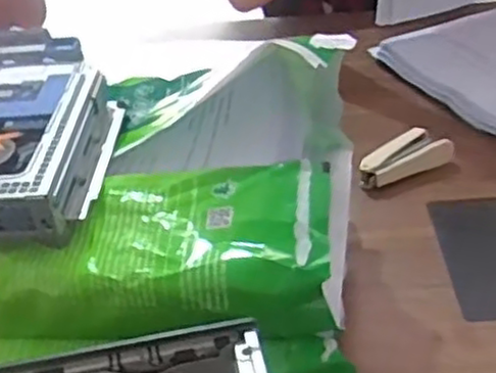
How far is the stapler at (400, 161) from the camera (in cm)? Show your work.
Edge pixels: (359, 175), (452, 142)
Actual size: about 9.2 cm
Size in pixels = sqrt((452 - 359)^2 + (175 - 142)^2) = 99 px
Focal length: about 740 px
Distance from the camera = focal length * actual size / size in pixels = 740 * 9.2 / 99 = 68.8 cm
